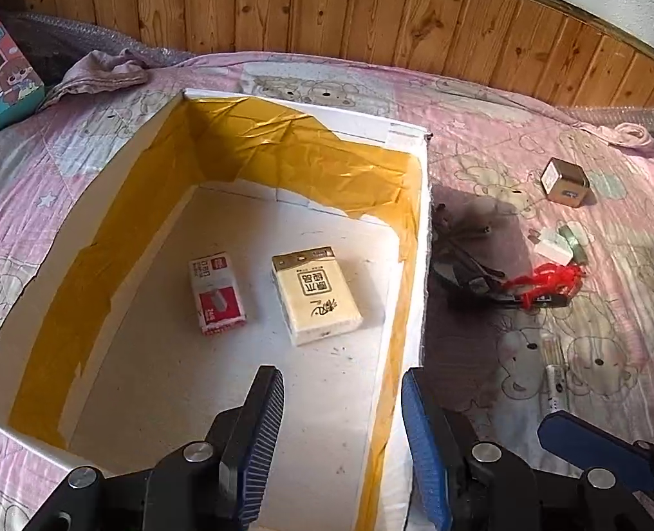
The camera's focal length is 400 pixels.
**Question:** How distant is the spot at pixel [560, 2] from the spot at pixel [470, 17]?
1. 26.2 centimetres 2. 17.4 centimetres
**Answer:** 2.

**Question:** How distant is the spot at pixel [509, 489] from the spot at pixel [102, 96]?
1. 23.9 centimetres 2. 69.1 centimetres 3. 40.7 centimetres
**Answer:** 2.

**Question:** How distant is the spot at pixel [299, 230] from the spot at pixel [80, 395]?
1. 25.3 centimetres 2. 14.3 centimetres
**Answer:** 1.

**Question:** In terms of distance from the camera, does the spot at pixel [470, 17] exceed the spot at pixel [299, 230]?
1. Yes 2. No
**Answer:** 1.

**Question:** Identify the one closer to the camera: the spot at pixel [102, 96] or the spot at pixel [35, 183].
1. the spot at pixel [102, 96] 2. the spot at pixel [35, 183]
**Answer:** 2.

**Question:** Depth to the spot at pixel [560, 2], please.
1. 194.7 centimetres 2. 96.5 centimetres 3. 47.8 centimetres 4. 392.8 centimetres
**Answer:** 3.

**Question:** Is the camera closer to the spot at pixel [80, 395] than to the spot at pixel [509, 489]?
1. No 2. Yes
**Answer:** 1.

